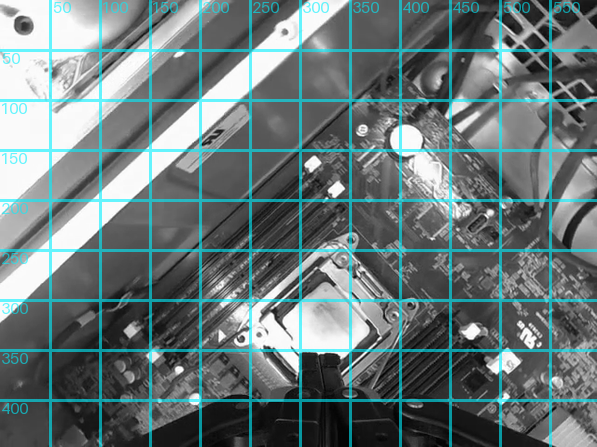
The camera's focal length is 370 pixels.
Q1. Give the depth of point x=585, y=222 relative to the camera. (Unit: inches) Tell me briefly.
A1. Point x=585, y=222 is at a depth of 10 inches.

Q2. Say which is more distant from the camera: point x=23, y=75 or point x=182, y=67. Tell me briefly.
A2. Depth comparison of point x=23, y=75 and point x=182, y=67: the farther is point x=23, y=75.

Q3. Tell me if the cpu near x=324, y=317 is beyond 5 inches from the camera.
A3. Yes

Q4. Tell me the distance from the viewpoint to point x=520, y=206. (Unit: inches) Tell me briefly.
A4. The depth of point x=520, y=206 is 9 inches.

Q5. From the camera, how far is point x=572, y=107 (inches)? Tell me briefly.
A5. Along the camera's viewing axis, point x=572, y=107 is 9 inches out.

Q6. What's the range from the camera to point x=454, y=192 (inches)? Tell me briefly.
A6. Point x=454, y=192 has a depth from the camera of 9 inches.

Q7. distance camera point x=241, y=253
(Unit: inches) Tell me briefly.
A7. From the viewpoint of this photo, point x=241, y=253 is 9 inches away.

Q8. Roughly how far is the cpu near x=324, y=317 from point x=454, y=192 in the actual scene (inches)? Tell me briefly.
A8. Taking depth into account, the cpu near x=324, y=317 and point x=454, y=192 are 4 inches apart.

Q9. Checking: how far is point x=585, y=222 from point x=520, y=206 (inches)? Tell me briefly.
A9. Point x=585, y=222 and point x=520, y=206 are 2 inches apart.

